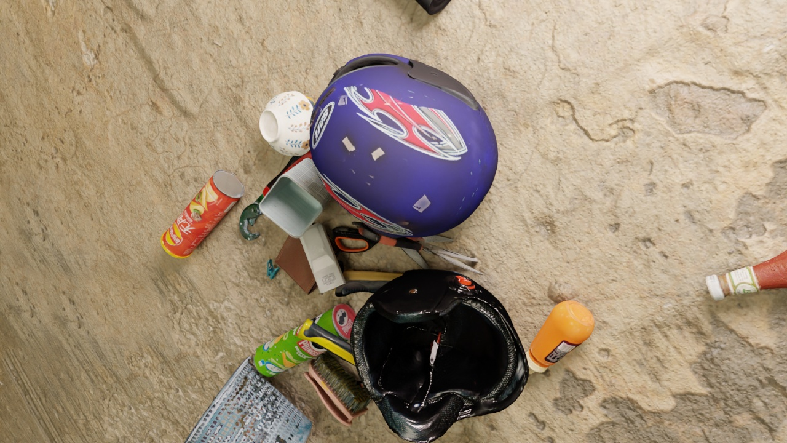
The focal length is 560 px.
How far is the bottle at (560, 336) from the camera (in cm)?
89.1
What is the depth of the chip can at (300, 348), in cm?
110.2
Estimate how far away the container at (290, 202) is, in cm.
98.2
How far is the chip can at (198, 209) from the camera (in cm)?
113.2
